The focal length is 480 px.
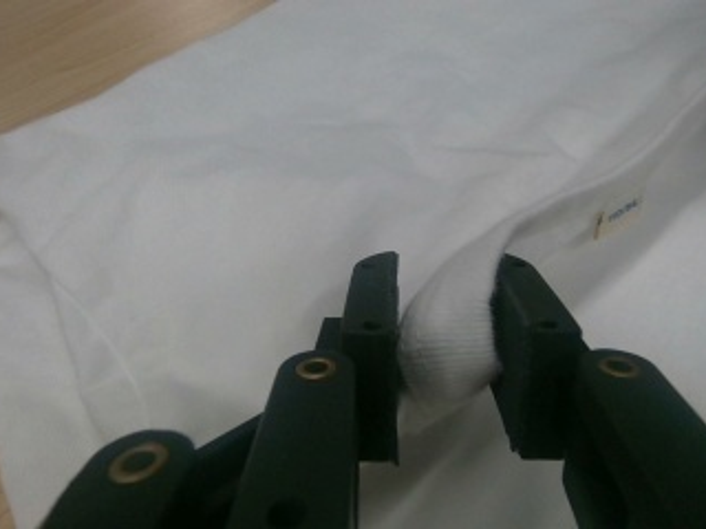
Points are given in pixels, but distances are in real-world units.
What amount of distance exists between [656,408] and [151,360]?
0.120 metres

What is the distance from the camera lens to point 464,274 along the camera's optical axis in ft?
0.300

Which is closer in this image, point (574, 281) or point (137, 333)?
point (574, 281)

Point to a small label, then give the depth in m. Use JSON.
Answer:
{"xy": [616, 214], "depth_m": 0.117}

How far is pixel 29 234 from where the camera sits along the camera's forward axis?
17.0cm

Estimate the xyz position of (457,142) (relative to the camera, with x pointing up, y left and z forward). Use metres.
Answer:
(0.042, -0.036, 0.160)

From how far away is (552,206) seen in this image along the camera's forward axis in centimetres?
10.3

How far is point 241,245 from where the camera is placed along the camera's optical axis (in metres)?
0.151

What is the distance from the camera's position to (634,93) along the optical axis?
15.7 cm

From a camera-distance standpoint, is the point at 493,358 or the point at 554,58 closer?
the point at 493,358

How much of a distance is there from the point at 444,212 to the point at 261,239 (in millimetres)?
57

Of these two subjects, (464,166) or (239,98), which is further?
(239,98)

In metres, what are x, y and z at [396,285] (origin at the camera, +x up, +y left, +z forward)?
(-0.004, -0.008, 0.092)

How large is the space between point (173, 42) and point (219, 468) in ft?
0.709

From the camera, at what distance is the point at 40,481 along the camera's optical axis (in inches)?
4.75

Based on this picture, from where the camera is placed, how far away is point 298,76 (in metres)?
0.196

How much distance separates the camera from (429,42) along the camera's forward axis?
0.642 ft

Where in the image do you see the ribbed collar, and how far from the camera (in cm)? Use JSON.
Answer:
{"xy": [442, 344], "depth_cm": 8.5}

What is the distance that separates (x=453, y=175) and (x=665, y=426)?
0.108 m
